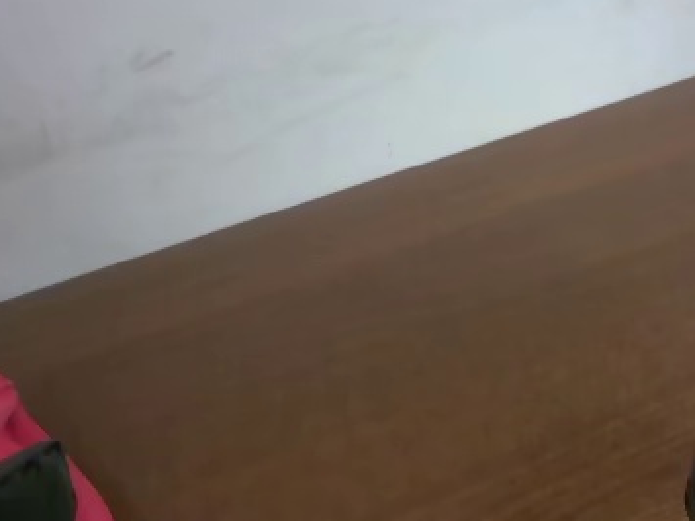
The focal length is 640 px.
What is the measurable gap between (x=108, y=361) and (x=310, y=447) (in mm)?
208

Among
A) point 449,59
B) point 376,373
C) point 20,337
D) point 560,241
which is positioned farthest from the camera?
point 449,59

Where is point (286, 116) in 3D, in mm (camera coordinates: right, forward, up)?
(-56, 598, 135)

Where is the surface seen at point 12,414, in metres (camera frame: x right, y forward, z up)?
(-0.208, 0.410, -0.096)

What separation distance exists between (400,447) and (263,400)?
0.102m

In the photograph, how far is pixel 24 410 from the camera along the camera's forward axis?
427 millimetres

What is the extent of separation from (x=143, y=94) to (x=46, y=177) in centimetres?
11.7

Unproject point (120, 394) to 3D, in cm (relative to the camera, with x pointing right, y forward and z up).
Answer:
(-15.3, 44.3, -9.1)

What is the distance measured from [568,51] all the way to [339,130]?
0.802 feet

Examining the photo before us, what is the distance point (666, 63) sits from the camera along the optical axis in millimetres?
645

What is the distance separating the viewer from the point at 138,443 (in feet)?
1.289

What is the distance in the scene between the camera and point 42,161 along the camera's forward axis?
0.577 m

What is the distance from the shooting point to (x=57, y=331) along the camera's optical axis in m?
0.546

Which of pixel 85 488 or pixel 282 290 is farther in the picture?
pixel 282 290

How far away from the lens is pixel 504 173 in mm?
579

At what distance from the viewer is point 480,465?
307 millimetres

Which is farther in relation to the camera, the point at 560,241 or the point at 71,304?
the point at 71,304

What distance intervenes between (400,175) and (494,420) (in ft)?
1.148

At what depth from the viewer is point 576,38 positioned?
0.615m

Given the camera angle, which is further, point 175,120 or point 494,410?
point 175,120

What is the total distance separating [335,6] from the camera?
0.563 metres

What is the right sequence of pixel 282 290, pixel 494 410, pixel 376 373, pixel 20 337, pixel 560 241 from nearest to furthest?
pixel 494 410
pixel 376 373
pixel 560 241
pixel 282 290
pixel 20 337

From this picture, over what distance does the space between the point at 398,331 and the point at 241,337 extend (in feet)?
0.385
